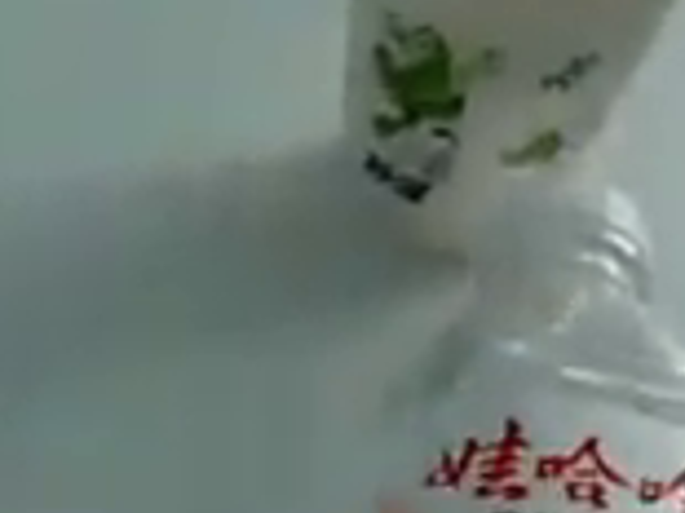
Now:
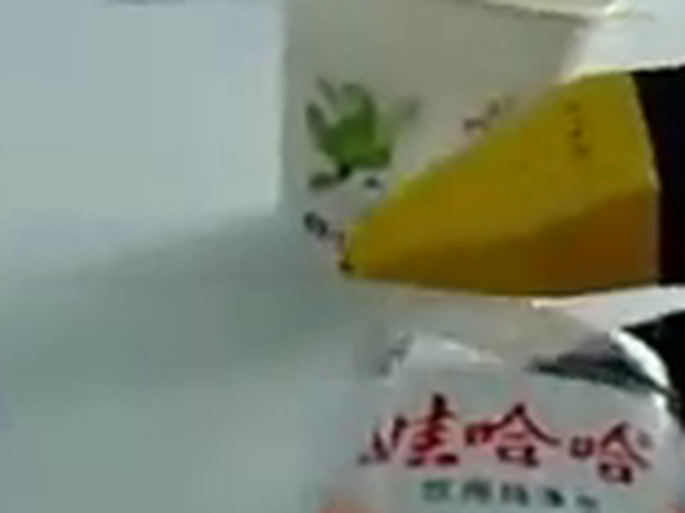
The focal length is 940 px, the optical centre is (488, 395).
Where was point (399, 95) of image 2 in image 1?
[476, 43]
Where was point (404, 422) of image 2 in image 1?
[475, 446]
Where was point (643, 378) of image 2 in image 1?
out of view
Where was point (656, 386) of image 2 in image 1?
out of view
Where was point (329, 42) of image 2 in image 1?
out of view
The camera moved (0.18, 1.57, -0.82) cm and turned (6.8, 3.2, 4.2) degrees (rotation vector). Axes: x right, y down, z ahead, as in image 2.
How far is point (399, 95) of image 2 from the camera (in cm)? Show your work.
In image 1: (476, 43)
Lens distortion: too large to triangulate
Estimated depth ≈ 17.7 cm
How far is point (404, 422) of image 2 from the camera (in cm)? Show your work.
In image 1: (475, 446)
Lens distortion: small
Without the rotation = (475, 446) rotated by (-6.8, -3.2, -4.2) degrees = (430, 562)
Shift in y = 562 - 422 = 140 px
Pixels from centre = 562 - 395 = 167 px
Depth = (focal length × move down - pixels from centre × move ahead) / shift = (940 × 1.57 - 167 × (-0.82)) / 140 = (1475.8 - (-136.94)) / 140 = 1612.74 / 140 = 11.5 cm
